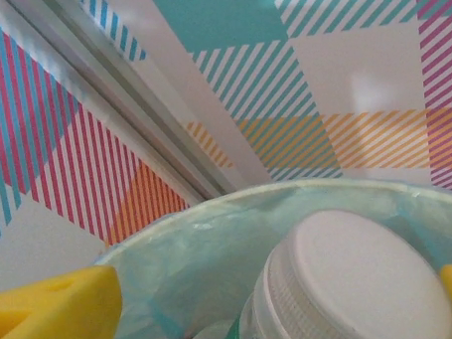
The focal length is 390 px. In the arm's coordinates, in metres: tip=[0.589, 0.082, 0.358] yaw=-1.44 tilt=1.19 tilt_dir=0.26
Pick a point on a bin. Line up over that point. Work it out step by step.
Bin: pixel (439, 203)
Going straight down, the gripper lands at: (277, 286)
Error right in the picture ≈ 0.046 m
Error up in the picture ≈ 0.032 m
Picture right, in the arm's axes = (cos(yaw), sin(yaw)) = (cos(-1.44), sin(-1.44)) = (0.130, -0.991)
Picture up, in the arm's axes = (-sin(yaw), cos(yaw)) = (0.991, 0.130)
Move = error right × picture right + error up × picture up = 0.046 × (0.130, -0.991) + 0.032 × (0.991, 0.130) = (0.038, -0.041) m
Goal = tip + move = (0.589, 0.082) + (0.038, -0.041) = (0.627, 0.041) m
Length of the move = √(0.038² + (-0.041)²) = 0.056 m
Lined up before moving (within 0.02 m)? 0.056 ≥ 0.02, so no
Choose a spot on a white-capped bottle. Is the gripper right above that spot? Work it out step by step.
White-capped bottle: pixel (360, 296)
Going straight down, the gripper lands at: (277, 286)
Error right in the picture ≈ 0.020 m
Error up in the picture ≈ -0.007 m
Picture right, in the arm's axes = (cos(yaw), sin(yaw)) = (cos(-1.44), sin(-1.44)) = (0.130, -0.991)
Picture up, in the arm's axes = (-sin(yaw), cos(yaw)) = (0.991, 0.130)
Move = error right × picture right + error up × picture up = 0.020 × (0.130, -0.991) + (-0.007) × (0.991, 0.130) = (-0.004, -0.021) m
Goal = tip + move = (0.589, 0.082) + (-0.004, -0.021) = (0.585, 0.061) m
Length of the move = √((-0.004)² + (-0.021)²) = 0.021 m
Lined up (within 0.02 m)? 0.021 ≥ 0.02, so no
